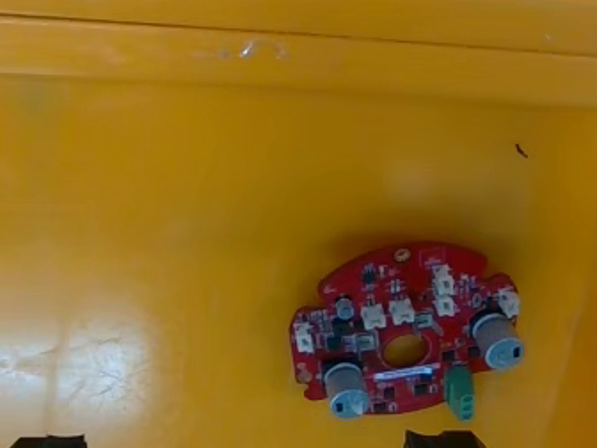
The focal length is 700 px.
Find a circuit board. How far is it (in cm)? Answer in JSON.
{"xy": [409, 319], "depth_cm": 27.1}
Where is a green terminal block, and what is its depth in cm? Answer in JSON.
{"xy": [459, 383], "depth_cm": 28.2}
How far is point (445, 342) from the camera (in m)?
0.28
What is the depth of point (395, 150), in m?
0.26
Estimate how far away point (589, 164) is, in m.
0.27
